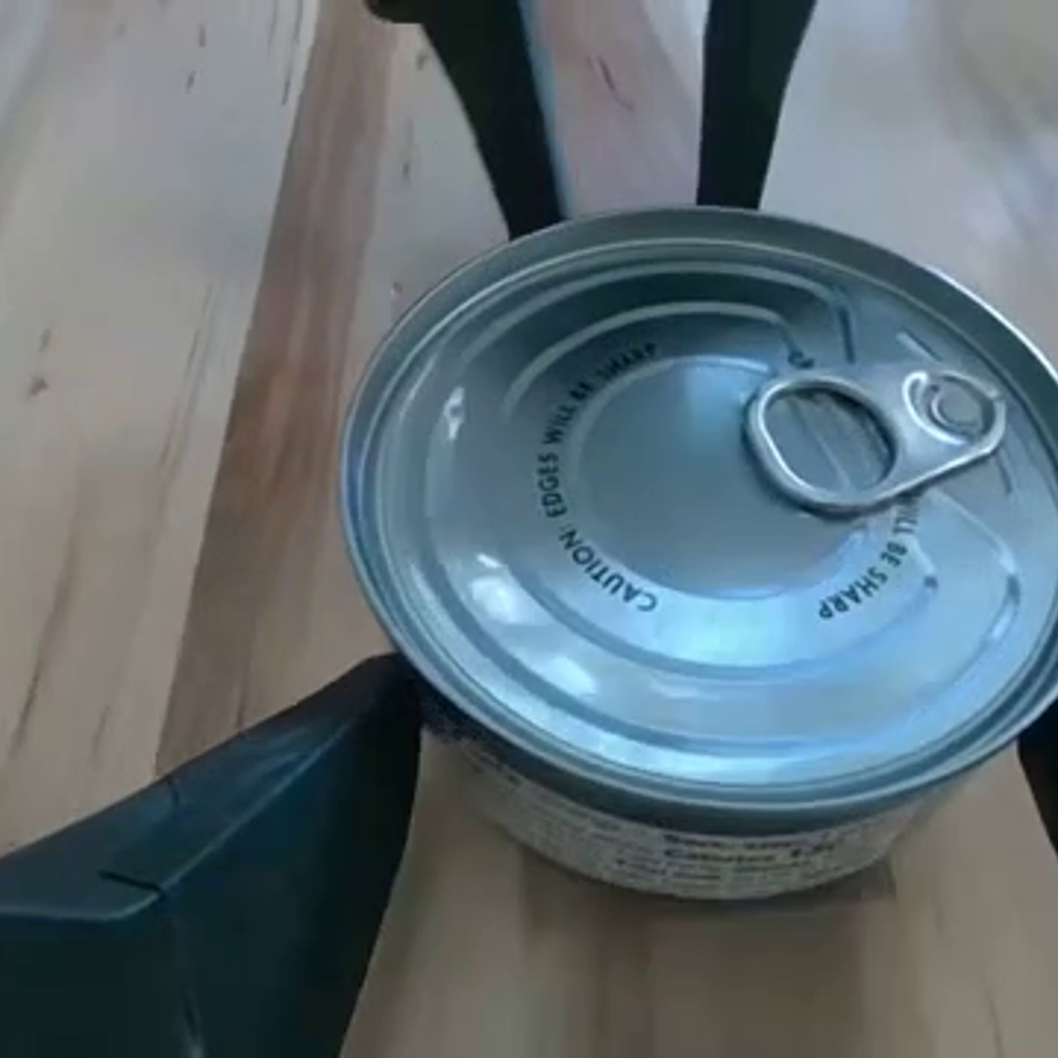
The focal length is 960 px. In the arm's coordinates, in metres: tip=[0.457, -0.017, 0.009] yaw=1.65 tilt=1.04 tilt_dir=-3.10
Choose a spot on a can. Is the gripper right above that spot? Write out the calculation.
Can: pixel (733, 530)
Where the gripper would land: (737, 695)
Offset right in the picture ≈ -0.002 m
Offset up in the picture ≈ 0.007 m
Picture right, in the arm's axes = (cos(yaw), sin(yaw)) = (cos(1.65), sin(1.65)) = (-0.079, 0.997)
Picture up, in the arm's axes = (-sin(yaw), cos(yaw)) = (-0.997, -0.079)
Move = offset right * picture right + offset up * picture up = -0.002 * (-0.079, 0.997) + 0.007 * (-0.997, -0.079) = (-0.007, -0.003) m
New position = tip + move = (0.457, -0.017) + (-0.007, -0.003) = (0.450, -0.020) m
Distance to move = sqrt((-0.007)^2 + (-0.003)^2) = 0.008 m
Lined up (within 0.02 m)? 0.008 < 0.02, so yes
